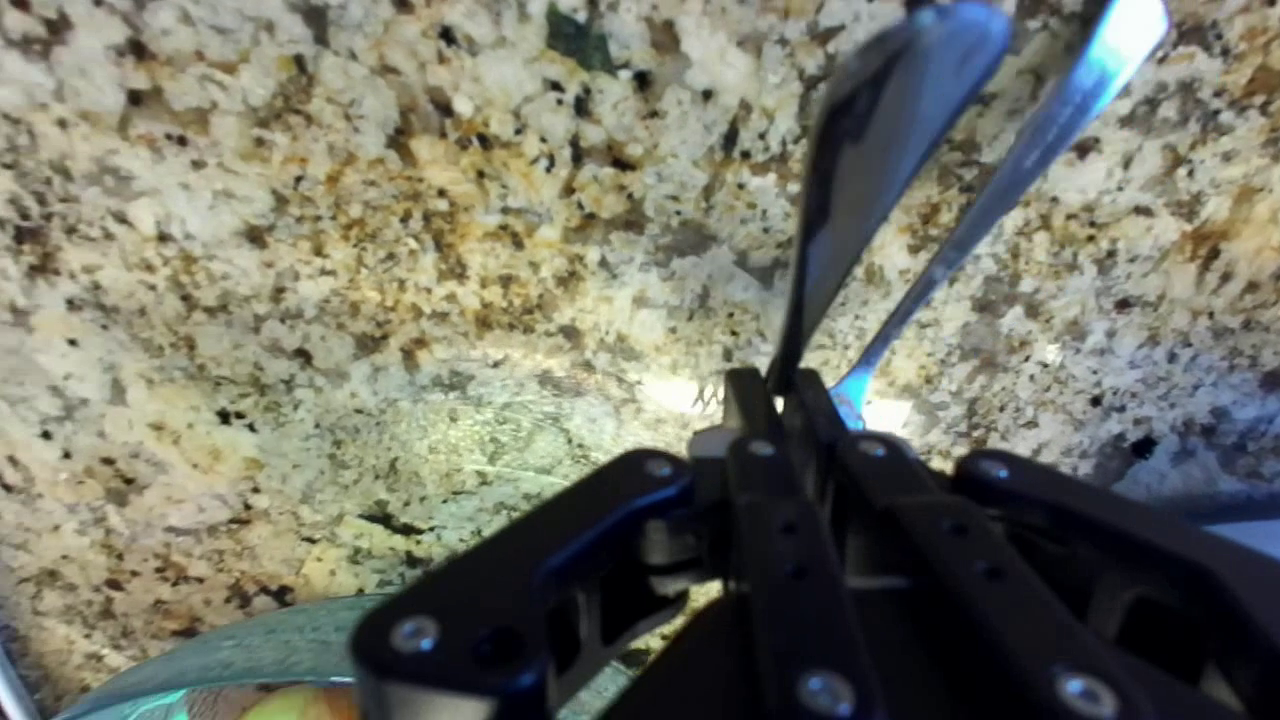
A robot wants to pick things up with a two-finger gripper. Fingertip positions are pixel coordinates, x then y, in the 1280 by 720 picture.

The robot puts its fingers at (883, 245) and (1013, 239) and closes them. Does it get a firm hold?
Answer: Yes

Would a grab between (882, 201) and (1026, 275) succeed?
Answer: Yes

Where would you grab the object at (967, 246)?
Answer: [[908, 225], [989, 270]]

